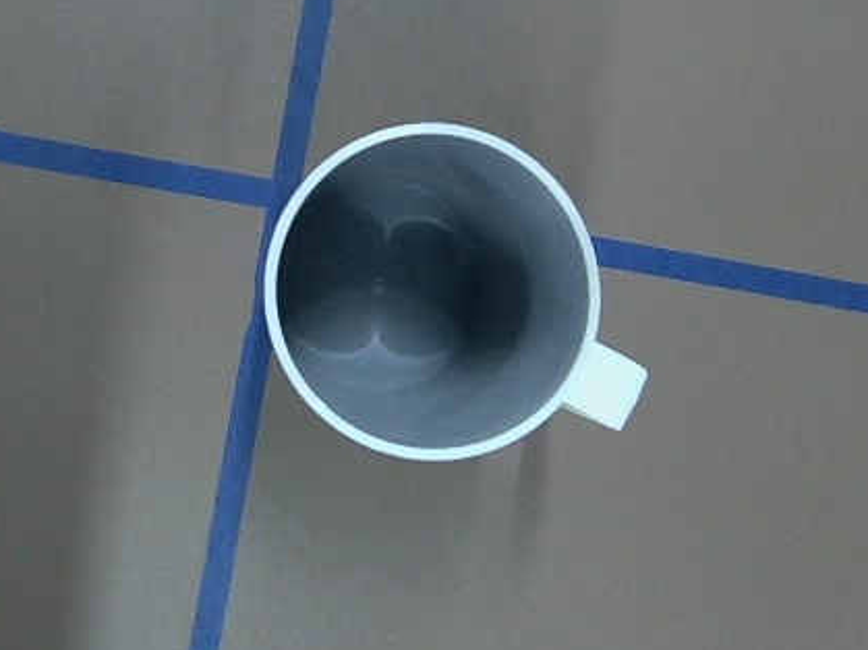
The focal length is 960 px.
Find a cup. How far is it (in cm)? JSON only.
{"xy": [431, 270], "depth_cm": 32.3}
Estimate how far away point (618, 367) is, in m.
0.253
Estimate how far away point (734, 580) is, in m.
0.335
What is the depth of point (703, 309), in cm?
33.5
